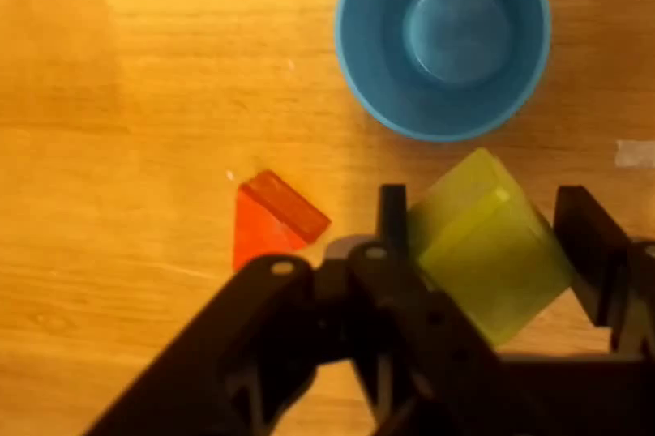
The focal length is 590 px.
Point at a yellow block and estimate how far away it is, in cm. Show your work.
Position in the image: (493, 261)
Edges: (432, 185), (539, 312)
Apparent size = sqrt((539 - 432)^2 + (312 - 185)^2) = 166 px
True size: about 4.3 cm
Distance = focal length * true size / apparent size = 590 * 4.3 / 166 = 15.3 cm
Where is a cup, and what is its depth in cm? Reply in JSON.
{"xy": [374, 59], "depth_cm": 27.1}
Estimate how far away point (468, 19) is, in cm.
29.9
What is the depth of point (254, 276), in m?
0.113
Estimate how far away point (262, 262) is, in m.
0.118
